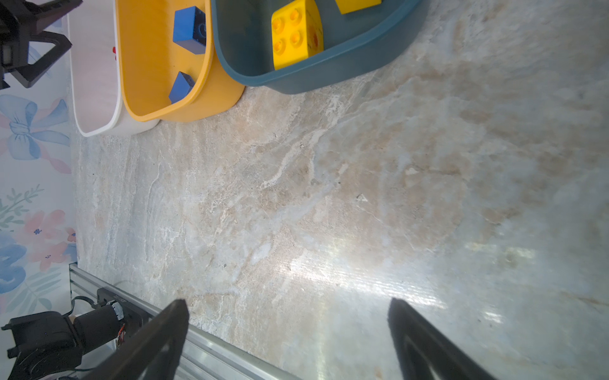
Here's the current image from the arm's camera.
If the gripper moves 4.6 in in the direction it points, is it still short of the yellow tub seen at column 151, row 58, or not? Yes.
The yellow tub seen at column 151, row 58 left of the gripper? Yes.
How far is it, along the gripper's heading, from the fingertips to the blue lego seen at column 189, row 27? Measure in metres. 0.229 m.
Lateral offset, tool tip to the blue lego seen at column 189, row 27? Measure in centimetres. Left by 10.7 cm.
